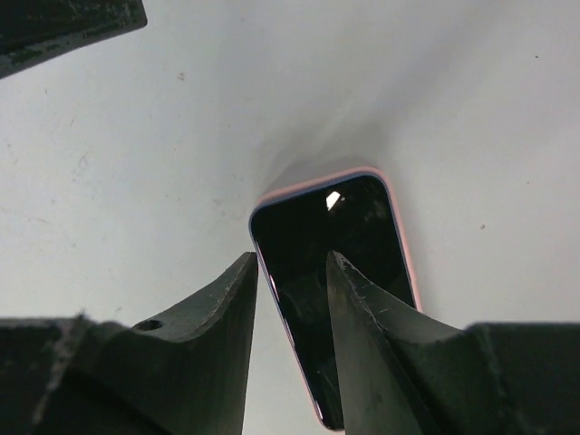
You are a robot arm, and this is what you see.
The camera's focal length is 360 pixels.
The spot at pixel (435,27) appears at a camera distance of 178 millimetres.
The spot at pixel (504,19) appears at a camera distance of 176 millimetres.
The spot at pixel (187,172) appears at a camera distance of 196 millimetres.
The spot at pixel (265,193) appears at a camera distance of 197 millimetres.
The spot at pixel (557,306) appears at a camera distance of 204 millimetres.
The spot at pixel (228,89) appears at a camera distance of 186 millimetres.
